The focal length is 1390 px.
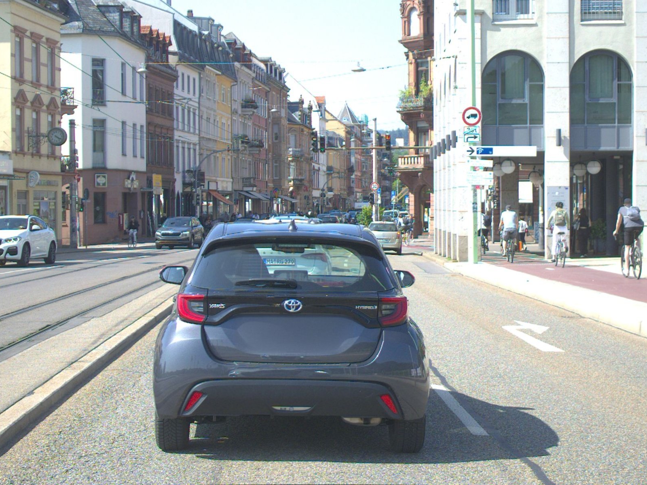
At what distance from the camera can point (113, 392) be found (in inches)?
464

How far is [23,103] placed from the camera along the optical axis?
218ft

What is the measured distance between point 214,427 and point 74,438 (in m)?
1.23

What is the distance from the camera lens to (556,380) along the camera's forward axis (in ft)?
43.7

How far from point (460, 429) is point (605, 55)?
1447 inches

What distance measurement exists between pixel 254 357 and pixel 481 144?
110 ft

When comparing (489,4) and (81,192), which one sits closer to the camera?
(489,4)

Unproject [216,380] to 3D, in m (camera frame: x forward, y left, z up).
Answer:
(8.25, 0.64, -0.82)

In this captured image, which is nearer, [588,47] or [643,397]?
[643,397]

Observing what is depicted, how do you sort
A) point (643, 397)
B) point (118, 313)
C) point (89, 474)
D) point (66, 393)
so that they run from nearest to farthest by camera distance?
1. point (89, 474)
2. point (66, 393)
3. point (643, 397)
4. point (118, 313)

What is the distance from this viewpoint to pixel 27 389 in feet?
37.1

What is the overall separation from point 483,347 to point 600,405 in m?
4.93

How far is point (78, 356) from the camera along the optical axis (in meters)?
14.1

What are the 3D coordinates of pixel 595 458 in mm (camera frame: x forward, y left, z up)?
(9043, -1768, -1396)

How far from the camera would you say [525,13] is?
45034 mm

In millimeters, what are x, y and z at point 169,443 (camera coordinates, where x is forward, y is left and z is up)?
(8323, 927, -1198)

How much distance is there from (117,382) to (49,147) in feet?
196

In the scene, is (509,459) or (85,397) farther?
(85,397)

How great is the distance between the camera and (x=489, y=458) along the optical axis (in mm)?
8710

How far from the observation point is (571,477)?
8.30m

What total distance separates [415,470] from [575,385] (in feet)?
15.7

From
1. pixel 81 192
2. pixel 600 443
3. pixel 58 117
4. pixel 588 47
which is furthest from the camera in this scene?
pixel 81 192

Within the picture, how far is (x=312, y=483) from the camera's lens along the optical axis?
7.95 metres
